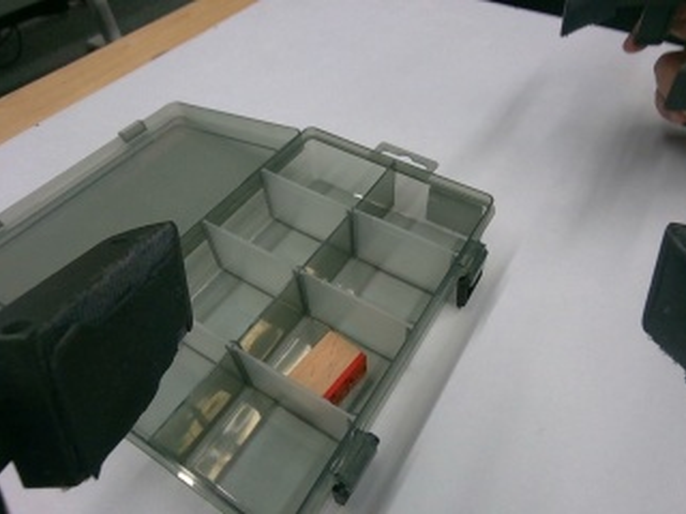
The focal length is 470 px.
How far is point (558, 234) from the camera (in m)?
0.303
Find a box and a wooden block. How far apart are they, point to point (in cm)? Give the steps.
Box: at (294, 273), depth ≈ 22.9 cm
Wooden block: at (331, 369), depth ≈ 22.4 cm
Offset across the image ≈ 5.0 cm
Depth offset = 22.9 - 22.4 = 0.5 cm
Distance = √(offset across the image² + depth offset²) = √(5.0² + 0.5²) = 5.0 cm
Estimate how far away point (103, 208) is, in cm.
30.6
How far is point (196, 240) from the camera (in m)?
0.251
